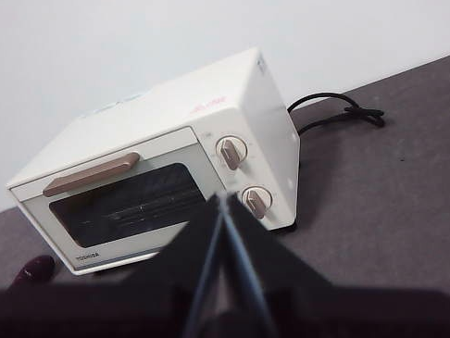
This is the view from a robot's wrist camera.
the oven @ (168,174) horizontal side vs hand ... left
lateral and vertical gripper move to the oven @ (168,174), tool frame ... left by 0.07 meters; down by 0.18 meters
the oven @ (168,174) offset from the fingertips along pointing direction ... 0.35 meters
